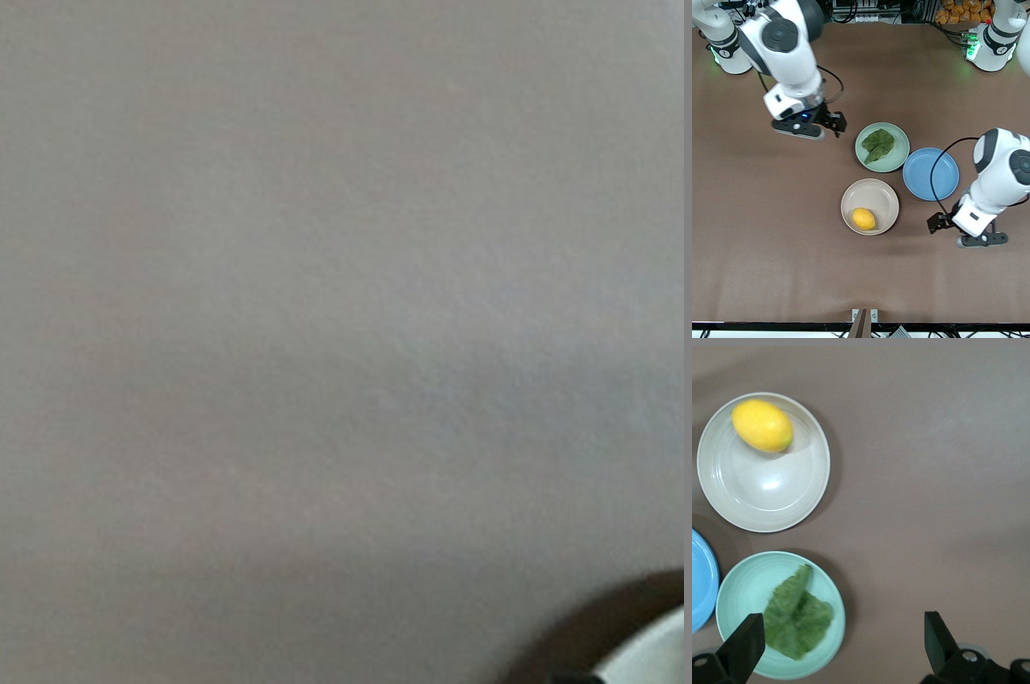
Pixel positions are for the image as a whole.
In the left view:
The depth of the point at (267, 573) is 32.0 centimetres.
The image puts the point at (597, 190) at a depth of 35.0 centimetres.
The point at (107, 610) has a depth from the camera of 30.7 centimetres.
Measured from the camera, the point at (64, 485) is 30.4 centimetres away.
The point at (608, 227) sits 35.0 centimetres from the camera.
Measured in 3D, the distance from the point at (107, 610) to the point at (608, 227) is 19.0 centimetres.
The Euclidean distance from the point at (355, 507) to the point at (597, 190) measures 12.4 centimetres.
